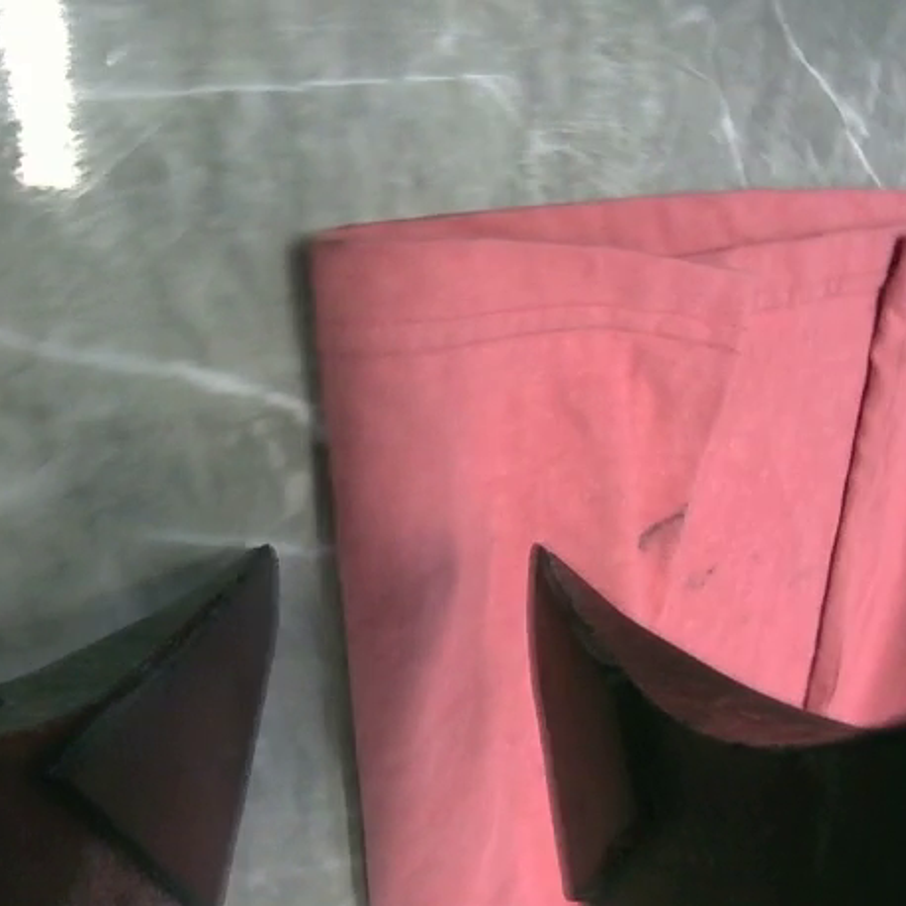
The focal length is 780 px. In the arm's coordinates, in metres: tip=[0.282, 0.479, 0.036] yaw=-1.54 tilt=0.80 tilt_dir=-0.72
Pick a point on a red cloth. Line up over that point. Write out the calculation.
Red cloth: at (734, 400)
Where the gripper would land: (362, 542)
Offset right in the picture ~ 0.126 m
Offset up in the picture ~ 0.012 m
Picture right, in the arm's axes = (cos(yaw), sin(yaw)) = (cos(-1.54), sin(-1.54)) = (0.031, -1.000)
Picture up, in the arm's axes = (-sin(yaw), cos(yaw)) = (1.000, 0.031)
Move = offset right * picture right + offset up * picture up = 0.126 * (0.031, -1.000) + 0.012 * (1.000, 0.031) = (0.016, -0.126) m
Goal = tip + move = (0.282, 0.479) + (0.016, -0.126) = (0.298, 0.353) m
Distance to move = sqrt(0.016**2 + (-0.126)**2) = 0.127 m
Lined up before the move (within 0.02 m)? 0.127 >= 0.02, so no
